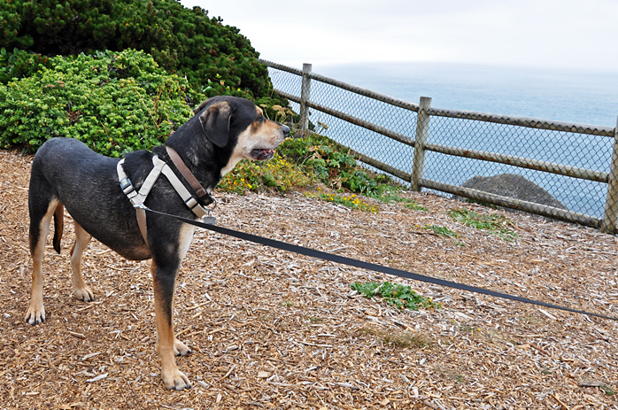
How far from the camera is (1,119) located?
7.46 m

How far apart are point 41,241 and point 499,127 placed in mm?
7196

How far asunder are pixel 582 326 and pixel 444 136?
17.0 ft

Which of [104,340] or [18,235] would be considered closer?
[104,340]

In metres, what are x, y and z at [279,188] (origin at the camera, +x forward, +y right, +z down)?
(8.15, -0.42, -0.24)

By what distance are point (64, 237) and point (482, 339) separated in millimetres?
4006

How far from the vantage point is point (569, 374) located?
4.27 m

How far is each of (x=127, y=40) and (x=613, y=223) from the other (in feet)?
27.1

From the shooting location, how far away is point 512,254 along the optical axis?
6872 mm

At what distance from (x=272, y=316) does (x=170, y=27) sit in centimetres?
781

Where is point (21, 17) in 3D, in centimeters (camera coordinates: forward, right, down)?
(892, -451, -295)

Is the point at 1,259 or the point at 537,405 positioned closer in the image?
the point at 537,405

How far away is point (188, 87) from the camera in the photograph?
9085 mm

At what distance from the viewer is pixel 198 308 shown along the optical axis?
15.1 feet

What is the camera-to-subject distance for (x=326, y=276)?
532 centimetres

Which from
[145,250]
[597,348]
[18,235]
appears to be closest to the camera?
[145,250]

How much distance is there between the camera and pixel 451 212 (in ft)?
28.4

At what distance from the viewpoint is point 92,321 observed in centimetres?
436

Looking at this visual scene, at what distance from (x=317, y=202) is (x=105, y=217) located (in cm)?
458

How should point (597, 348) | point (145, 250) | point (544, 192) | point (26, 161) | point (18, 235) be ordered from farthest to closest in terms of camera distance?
point (544, 192) → point (26, 161) → point (18, 235) → point (597, 348) → point (145, 250)

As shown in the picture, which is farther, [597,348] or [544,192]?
[544,192]

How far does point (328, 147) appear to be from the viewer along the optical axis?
10254 mm

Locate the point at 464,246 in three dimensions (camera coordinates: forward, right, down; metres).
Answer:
(6.90, 1.88, 0.50)
